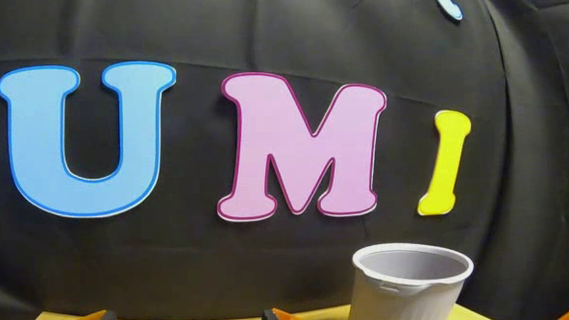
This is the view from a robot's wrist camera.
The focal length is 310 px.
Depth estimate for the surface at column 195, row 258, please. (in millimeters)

Looking through the camera, the surface at column 195, row 258 is about 577 millimeters away.

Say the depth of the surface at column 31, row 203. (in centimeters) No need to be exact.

The surface at column 31, row 203 appears at a camera distance of 42 centimeters.

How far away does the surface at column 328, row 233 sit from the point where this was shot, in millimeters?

The distance between the lens and the surface at column 328, row 233 is 686 millimeters.

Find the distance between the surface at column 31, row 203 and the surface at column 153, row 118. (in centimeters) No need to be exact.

The straight-line distance between the surface at column 31, row 203 and the surface at column 153, row 118 is 30 centimeters.

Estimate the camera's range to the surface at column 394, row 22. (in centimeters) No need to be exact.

From the viewpoint of this photo, the surface at column 394, row 22 is 72 centimeters away.

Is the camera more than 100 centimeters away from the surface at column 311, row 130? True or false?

False

